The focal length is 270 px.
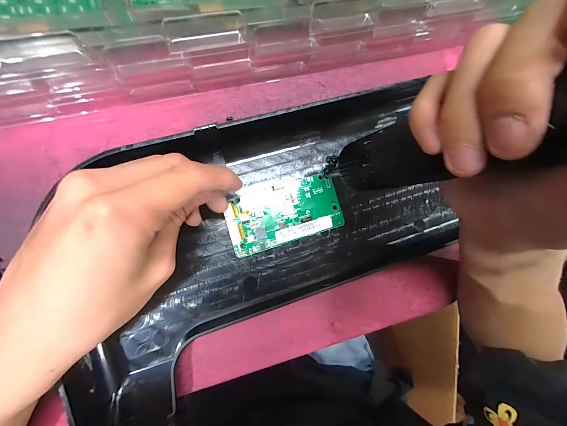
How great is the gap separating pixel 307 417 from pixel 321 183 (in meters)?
0.268

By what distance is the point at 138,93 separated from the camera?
8.68 inches

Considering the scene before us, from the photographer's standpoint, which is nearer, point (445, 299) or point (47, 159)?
point (47, 159)

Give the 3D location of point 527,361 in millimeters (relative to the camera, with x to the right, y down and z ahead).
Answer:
(204, 124, 230)

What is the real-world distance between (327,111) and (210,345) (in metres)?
0.211

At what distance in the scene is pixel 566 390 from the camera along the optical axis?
21.9cm

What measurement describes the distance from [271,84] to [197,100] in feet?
0.214

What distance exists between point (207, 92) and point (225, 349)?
21.5 centimetres

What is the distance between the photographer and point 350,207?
24.4 centimetres

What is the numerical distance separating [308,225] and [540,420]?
0.723ft

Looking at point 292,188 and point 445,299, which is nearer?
point 292,188

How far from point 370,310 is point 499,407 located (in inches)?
4.64

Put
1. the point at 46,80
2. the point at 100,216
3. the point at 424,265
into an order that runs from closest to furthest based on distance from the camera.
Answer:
the point at 100,216 → the point at 46,80 → the point at 424,265

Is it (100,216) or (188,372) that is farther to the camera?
(188,372)

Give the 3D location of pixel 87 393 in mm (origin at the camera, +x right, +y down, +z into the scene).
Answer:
(-126, 116, 176)

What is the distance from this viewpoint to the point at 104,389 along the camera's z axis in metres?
0.190

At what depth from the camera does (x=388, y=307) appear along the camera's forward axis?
247mm

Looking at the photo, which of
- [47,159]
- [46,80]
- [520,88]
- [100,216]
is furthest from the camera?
[47,159]

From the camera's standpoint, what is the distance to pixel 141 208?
11.5 centimetres

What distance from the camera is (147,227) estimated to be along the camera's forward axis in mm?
118

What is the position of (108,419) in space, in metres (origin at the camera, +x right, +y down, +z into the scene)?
(-0.118, 0.139, 0.185)

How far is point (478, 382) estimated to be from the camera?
238 mm

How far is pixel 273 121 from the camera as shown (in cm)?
22.8
